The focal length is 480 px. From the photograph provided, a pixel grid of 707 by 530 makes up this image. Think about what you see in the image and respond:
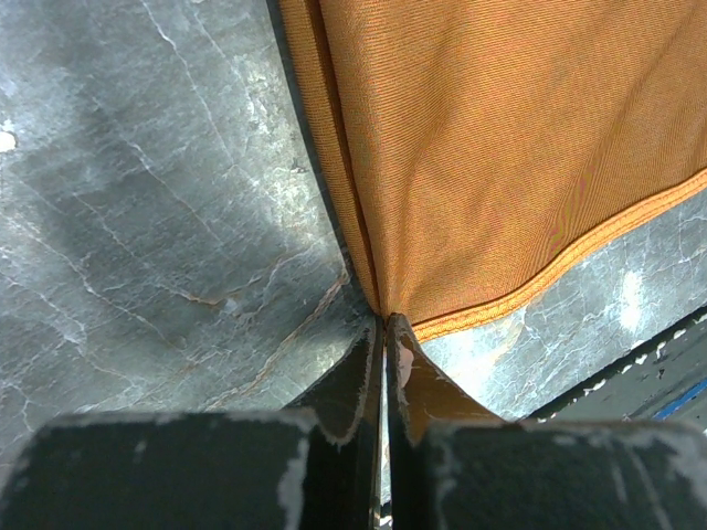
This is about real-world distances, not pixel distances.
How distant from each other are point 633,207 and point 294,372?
15.1 cm

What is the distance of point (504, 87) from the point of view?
0.14 metres

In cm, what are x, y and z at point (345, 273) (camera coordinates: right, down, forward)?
(-0.2, 0.2, 14.0)

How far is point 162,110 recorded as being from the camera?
0.10 metres

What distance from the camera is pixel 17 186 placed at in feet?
0.32

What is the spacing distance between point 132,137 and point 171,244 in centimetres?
2.5

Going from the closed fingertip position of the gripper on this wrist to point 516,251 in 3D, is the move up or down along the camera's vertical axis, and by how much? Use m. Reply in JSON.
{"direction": "up", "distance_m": 0.024}

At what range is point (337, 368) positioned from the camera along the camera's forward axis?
0.10m

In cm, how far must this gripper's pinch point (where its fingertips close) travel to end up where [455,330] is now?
3.2

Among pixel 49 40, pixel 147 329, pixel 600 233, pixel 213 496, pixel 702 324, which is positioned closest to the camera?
pixel 213 496

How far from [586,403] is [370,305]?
155 mm

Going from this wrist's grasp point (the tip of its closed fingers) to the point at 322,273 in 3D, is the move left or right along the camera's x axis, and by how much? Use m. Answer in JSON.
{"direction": "left", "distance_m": 0.019}

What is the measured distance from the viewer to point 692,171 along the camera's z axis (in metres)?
0.20

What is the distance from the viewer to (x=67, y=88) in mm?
96

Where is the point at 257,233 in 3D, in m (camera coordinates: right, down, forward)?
(-0.024, -0.008, 0.124)

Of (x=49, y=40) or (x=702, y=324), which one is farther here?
(x=702, y=324)

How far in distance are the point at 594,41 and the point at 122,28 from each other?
13.5cm

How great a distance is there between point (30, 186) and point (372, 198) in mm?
75

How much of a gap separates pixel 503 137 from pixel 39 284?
12.8 centimetres

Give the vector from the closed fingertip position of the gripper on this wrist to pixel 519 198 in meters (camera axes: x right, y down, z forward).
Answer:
(0.047, -0.042, 0.010)

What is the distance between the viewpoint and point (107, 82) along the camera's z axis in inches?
3.88

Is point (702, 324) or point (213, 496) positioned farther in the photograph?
point (702, 324)

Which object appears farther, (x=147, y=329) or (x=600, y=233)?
(x=600, y=233)

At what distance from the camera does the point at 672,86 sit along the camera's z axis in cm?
17.3

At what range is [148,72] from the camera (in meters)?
0.10

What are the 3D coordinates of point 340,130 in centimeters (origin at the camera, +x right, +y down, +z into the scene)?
(-0.3, -3.3, 12.0)

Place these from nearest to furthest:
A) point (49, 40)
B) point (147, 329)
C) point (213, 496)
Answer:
1. point (213, 496)
2. point (49, 40)
3. point (147, 329)
